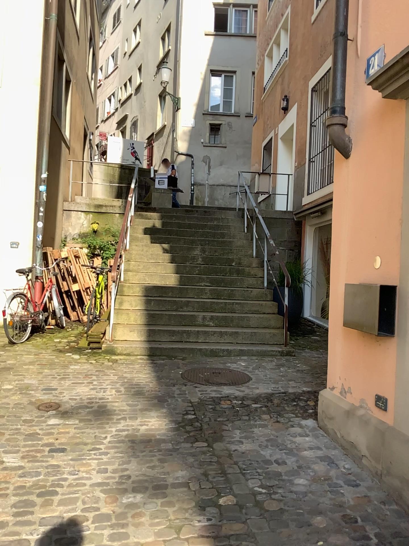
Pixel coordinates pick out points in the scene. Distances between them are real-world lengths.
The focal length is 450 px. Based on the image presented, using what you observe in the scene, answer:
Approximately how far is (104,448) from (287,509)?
1217 millimetres

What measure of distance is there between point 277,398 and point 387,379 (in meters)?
1.46

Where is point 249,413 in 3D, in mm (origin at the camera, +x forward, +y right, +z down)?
(3541, 343, 1113)

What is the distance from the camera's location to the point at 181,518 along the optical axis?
2174 millimetres

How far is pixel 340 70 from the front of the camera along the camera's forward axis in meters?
3.27

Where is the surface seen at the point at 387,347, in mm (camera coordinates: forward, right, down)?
(2582, 1041, 435)

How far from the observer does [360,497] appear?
7.86 ft

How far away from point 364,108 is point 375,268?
1.04 metres

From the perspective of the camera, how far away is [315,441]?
10.1ft

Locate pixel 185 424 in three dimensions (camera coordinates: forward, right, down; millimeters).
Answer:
(3303, -146, 1116)

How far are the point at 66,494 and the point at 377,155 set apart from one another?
261 cm

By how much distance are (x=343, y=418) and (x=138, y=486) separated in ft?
4.56

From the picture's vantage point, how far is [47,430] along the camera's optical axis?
3105mm

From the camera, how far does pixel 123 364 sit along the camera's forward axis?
4.81 meters

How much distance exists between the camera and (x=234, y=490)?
7.96 feet

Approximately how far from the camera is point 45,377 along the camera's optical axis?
4320 mm

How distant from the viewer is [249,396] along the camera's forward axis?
155 inches
